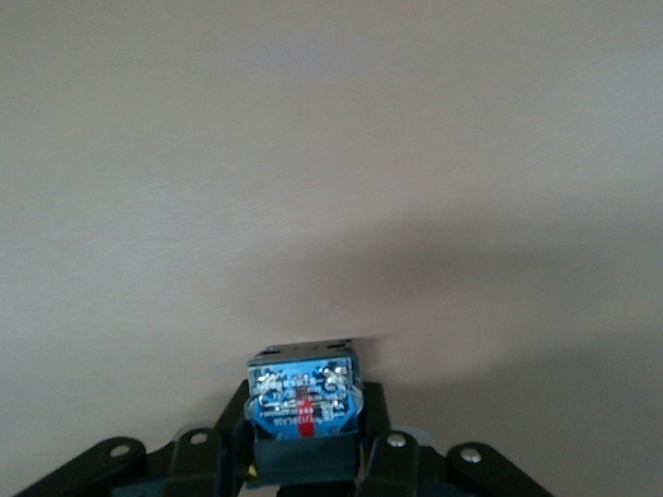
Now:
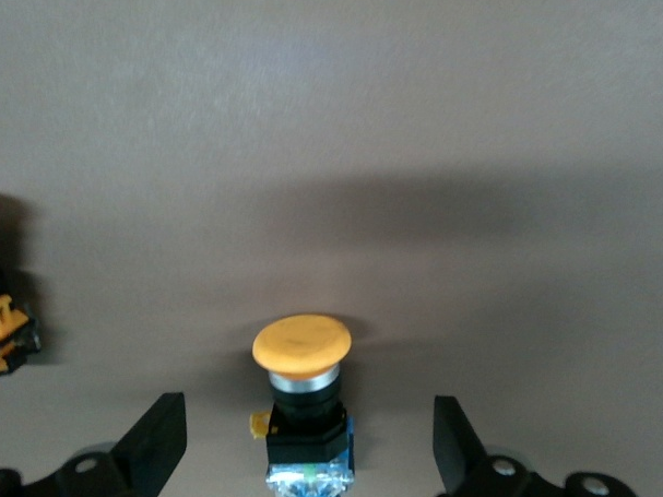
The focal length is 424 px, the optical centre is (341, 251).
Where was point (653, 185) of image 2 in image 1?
[621, 494]
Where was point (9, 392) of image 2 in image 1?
out of view
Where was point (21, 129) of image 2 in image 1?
out of view
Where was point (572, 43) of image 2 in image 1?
[488, 371]
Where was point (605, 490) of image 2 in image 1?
on the gripper
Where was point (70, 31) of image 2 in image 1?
[17, 435]
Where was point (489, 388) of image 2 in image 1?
out of view
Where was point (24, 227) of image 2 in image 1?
out of view
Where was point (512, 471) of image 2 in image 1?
on the gripper
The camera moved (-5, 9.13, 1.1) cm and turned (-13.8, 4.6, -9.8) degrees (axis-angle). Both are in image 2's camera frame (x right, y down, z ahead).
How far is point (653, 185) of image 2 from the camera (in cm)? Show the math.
In image 1: (621, 494)
Lens distortion: small
Without the rotation = (621, 494) rotated by (13.8, -4.6, 9.8) degrees = (519, 400)
Parallax in y = 400 - 185 = 215 px
Pixels from centre = 400 - 251 = 149 px
Depth = (focal length · move down - pixels from centre · move ahead) / parallax = (424 · 9.13 - 149 · 1.1) / 215 = (3871.12 - 163.9) / 215 = 3707.22 / 215 = 17.2 cm
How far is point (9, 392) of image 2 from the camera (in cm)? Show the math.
In image 1: out of view, so can't triangulate
Estimated depth ≈ 19.2 cm
